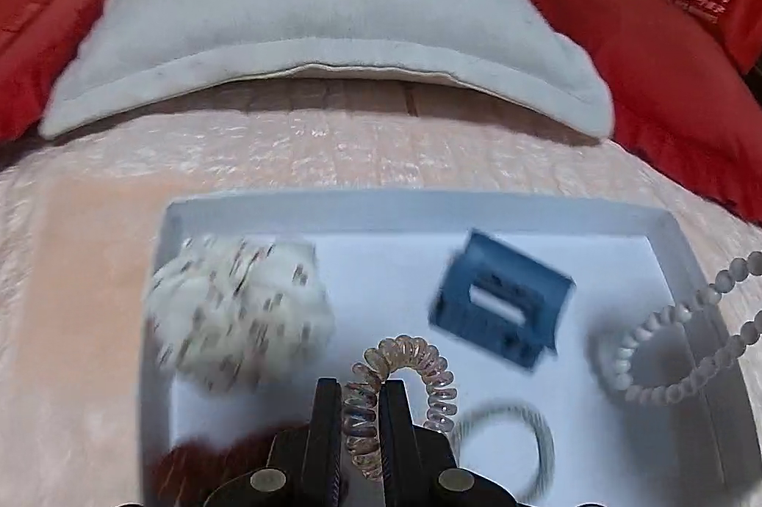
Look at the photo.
**Question:** The white scrunchie is where the white tray at (666, 468) has to end up. Which way does it move, left or right?
**Answer:** Left

**Question:** Measured from the white scrunchie, is the white tray at (666, 468) up or down in the camera frame?
**Answer:** Down

**Question:** width of the white scrunchie more than 0.13 m?
**Answer:** No

